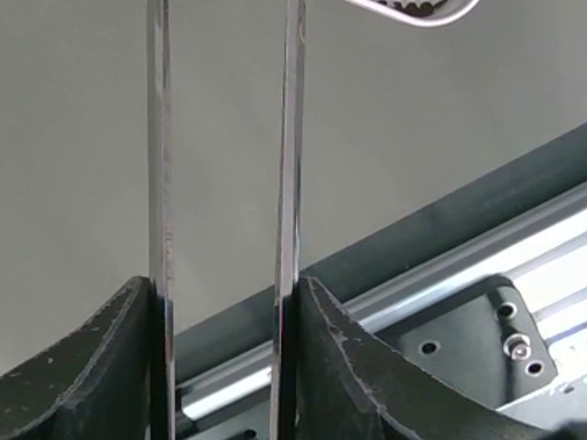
Prompt: What distance is the surface at (x=391, y=128) from the camera at? Roughly is fine. Answer in a sentence.
Response: I'd say 276 millimeters.

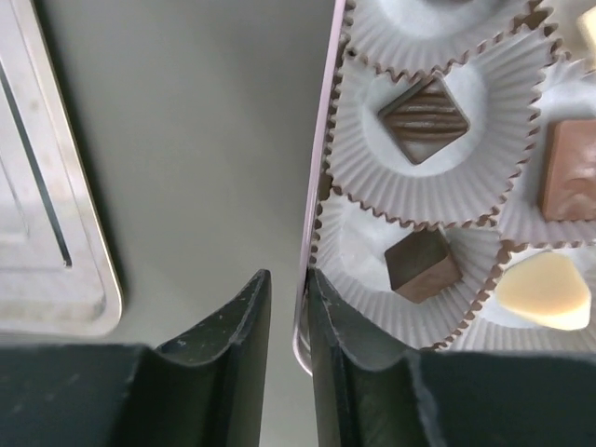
Prompt: What distance is the surface at (x=490, y=400) from the camera at? Roughly is fine. Answer in a sentence.
Response: I'd say 31 millimeters.

